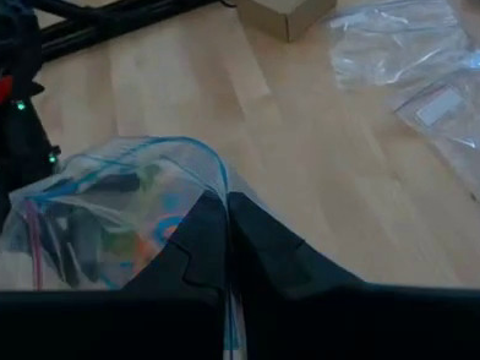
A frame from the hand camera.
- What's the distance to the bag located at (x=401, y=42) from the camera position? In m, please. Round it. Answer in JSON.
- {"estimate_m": 0.50}
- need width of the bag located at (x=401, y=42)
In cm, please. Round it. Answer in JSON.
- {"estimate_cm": 16}
